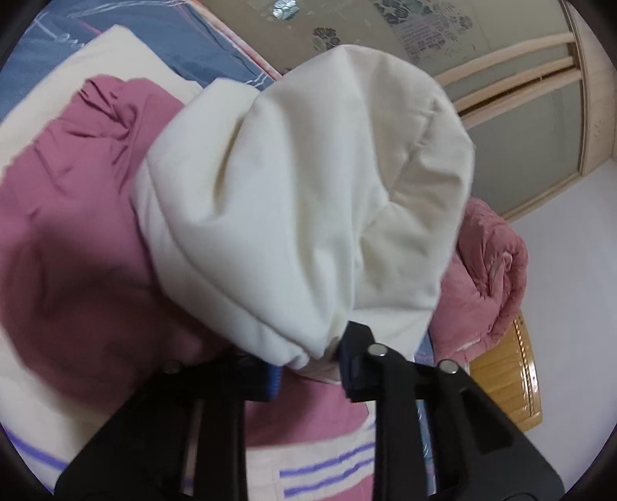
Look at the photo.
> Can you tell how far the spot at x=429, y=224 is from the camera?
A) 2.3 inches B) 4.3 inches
B)
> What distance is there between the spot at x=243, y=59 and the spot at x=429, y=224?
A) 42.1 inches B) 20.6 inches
B)
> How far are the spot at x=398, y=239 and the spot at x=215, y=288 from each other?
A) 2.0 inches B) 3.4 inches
B)
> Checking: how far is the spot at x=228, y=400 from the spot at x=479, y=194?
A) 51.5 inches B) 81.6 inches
A)
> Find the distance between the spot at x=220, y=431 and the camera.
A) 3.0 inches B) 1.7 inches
B)
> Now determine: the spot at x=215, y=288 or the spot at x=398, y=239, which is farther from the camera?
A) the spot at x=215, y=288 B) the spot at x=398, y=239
B)
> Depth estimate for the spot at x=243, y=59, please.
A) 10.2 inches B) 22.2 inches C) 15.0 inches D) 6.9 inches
C)
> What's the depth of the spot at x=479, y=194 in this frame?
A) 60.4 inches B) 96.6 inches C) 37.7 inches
C)
